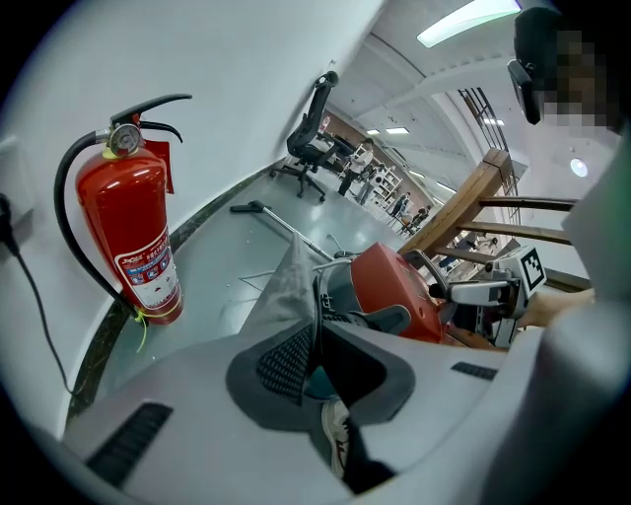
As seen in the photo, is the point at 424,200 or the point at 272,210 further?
the point at 424,200

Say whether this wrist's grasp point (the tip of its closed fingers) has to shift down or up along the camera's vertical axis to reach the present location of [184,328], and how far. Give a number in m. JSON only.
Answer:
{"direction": "down", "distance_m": 0.167}

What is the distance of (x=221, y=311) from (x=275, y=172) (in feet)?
4.741

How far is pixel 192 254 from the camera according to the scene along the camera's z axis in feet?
1.489

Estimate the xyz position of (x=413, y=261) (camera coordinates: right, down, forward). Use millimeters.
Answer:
(205, 26, 276)

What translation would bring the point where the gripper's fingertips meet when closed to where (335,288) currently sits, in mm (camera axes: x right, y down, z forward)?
(28, 16, 145)

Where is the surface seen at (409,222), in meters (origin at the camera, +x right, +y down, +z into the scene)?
(3.138, -0.892, 4.407)

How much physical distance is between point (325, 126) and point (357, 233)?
130.4 centimetres

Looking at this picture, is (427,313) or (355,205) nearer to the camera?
(427,313)

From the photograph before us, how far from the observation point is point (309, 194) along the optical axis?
1617mm

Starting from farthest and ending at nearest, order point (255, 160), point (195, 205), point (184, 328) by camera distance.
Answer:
point (255, 160) → point (195, 205) → point (184, 328)

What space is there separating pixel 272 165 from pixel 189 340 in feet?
5.575

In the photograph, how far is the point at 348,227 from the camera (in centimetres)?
158.4

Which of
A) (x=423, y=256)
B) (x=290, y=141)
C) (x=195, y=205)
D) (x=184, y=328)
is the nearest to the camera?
(x=423, y=256)

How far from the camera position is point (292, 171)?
147.1cm

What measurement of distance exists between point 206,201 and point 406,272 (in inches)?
28.61

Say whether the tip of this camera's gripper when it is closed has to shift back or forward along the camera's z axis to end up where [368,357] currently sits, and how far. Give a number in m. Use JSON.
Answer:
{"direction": "back", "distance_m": 0.046}

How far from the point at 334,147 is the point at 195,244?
126.8cm

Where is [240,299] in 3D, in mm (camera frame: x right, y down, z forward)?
(-253, 170, 457)

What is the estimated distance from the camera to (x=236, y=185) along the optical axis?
761mm

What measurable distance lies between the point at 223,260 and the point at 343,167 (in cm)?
139.4

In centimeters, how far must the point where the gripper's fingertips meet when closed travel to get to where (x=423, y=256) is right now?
23.3

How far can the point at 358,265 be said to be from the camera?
239 millimetres

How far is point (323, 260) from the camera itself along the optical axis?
857mm

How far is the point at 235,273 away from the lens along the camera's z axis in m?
0.510

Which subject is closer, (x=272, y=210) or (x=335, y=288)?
(x=335, y=288)

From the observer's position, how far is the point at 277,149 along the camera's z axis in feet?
4.354
